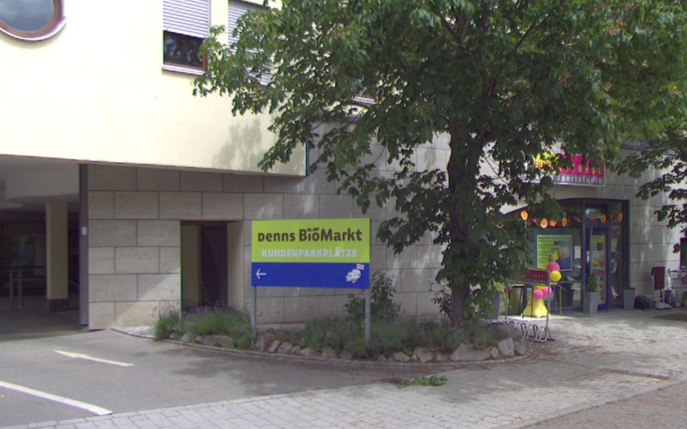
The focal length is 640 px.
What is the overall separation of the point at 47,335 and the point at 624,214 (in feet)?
46.5

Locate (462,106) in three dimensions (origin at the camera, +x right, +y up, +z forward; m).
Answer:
(1.65, 1.42, 8.80)

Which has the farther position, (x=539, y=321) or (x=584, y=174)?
(x=584, y=174)

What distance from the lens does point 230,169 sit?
12.4 m

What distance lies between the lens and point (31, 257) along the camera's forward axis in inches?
912

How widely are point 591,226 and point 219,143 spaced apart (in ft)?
32.6

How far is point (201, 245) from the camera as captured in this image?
16.0m

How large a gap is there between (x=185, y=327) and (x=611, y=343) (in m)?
7.32

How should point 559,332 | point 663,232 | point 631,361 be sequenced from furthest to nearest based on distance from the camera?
point 663,232
point 559,332
point 631,361

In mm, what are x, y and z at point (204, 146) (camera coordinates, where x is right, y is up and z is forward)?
(-2532, 1179, 11884)

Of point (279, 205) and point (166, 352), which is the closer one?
point (166, 352)

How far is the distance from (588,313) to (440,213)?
6.75 meters

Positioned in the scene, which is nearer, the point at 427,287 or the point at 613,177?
the point at 427,287

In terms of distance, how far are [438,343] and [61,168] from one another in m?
8.42

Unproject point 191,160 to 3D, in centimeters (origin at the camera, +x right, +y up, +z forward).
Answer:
(-273, 93, 1176)

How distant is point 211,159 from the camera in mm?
11974

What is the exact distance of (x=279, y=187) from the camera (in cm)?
1300

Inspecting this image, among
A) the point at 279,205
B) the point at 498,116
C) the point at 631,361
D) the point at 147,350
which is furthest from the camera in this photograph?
the point at 279,205

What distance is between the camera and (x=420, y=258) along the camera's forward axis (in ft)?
45.7

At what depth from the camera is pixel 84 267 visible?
39.9 ft

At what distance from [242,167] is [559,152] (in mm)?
5788

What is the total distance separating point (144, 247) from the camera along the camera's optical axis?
40.4 ft

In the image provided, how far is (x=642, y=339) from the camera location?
37.7 feet
